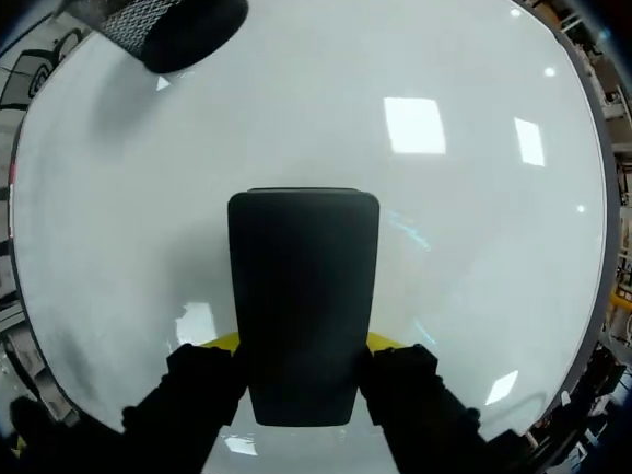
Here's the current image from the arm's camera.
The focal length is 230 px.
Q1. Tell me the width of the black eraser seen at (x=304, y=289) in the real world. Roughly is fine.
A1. 5cm

